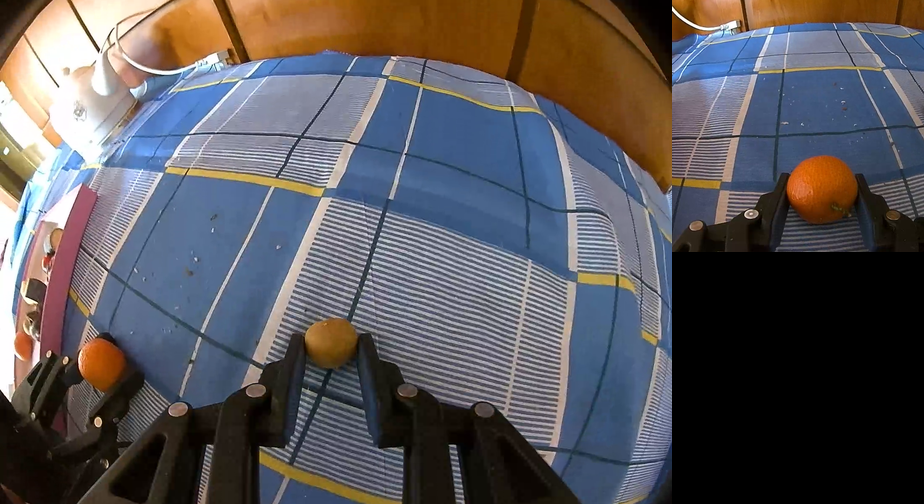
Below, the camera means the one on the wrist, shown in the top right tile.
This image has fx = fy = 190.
Prompt: What's the grasp width for the orange at [823, 189]?
A: 26 millimeters
B: 55 millimeters
C: 38 millimeters
D: 18 millimeters
Response: C

Prompt: How distant is the orange at [823, 189] from the checked blue cloth at [816, 100]?
A: 231 millimeters
B: 119 millimeters
Response: B

Prompt: depth of the checked blue cloth at [816, 100]
A: 423 millimeters
B: 284 millimeters
C: 191 millimeters
Response: C

